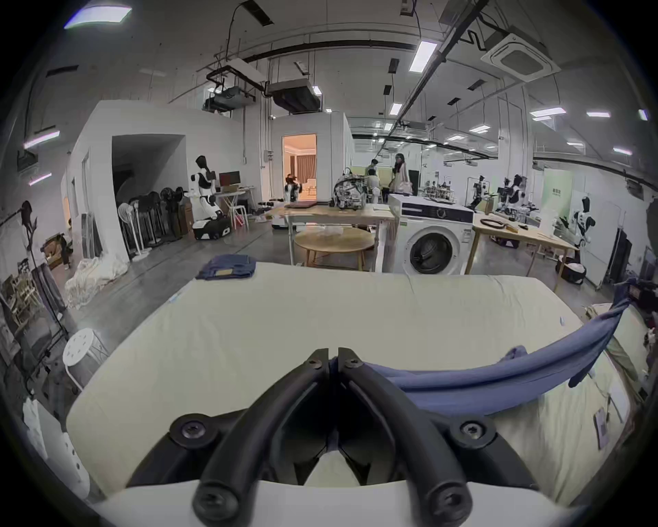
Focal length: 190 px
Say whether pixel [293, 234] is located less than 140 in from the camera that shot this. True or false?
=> true
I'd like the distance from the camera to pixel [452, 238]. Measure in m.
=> about 1.253 m
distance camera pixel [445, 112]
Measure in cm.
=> about 546.9 cm
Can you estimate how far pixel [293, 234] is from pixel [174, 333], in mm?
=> about 1557 mm
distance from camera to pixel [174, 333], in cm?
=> about 47.7 cm
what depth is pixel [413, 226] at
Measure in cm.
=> about 126.6 cm
